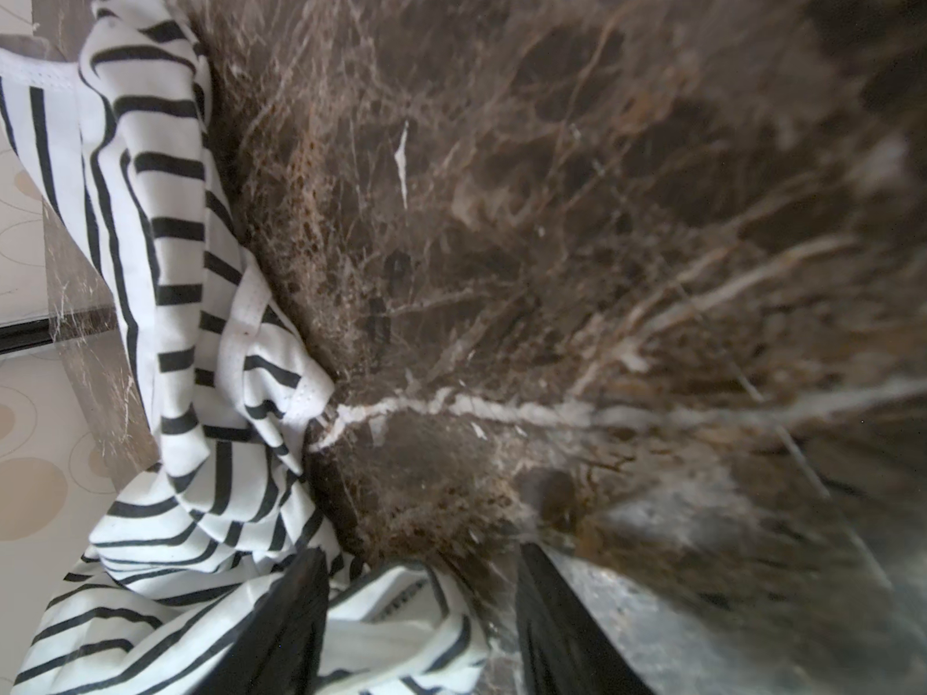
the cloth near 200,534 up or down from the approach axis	down
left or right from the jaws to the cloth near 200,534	left
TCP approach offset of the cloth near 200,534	49 millimeters
